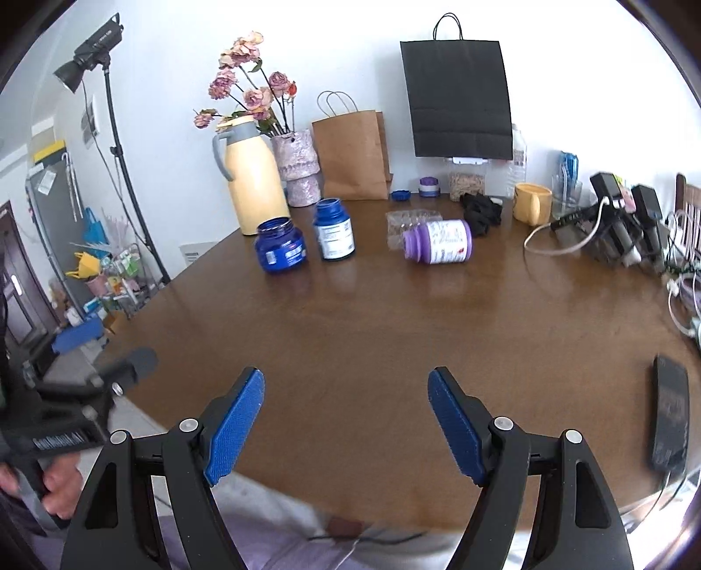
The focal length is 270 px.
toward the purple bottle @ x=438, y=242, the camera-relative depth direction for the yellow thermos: closer
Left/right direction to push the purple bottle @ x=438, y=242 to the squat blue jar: left.
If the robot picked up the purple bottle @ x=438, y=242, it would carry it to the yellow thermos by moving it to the left in the frame.
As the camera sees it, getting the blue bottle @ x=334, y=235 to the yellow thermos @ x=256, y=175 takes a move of 7.7 in left, 7.6 in up and 5.7 in forward.
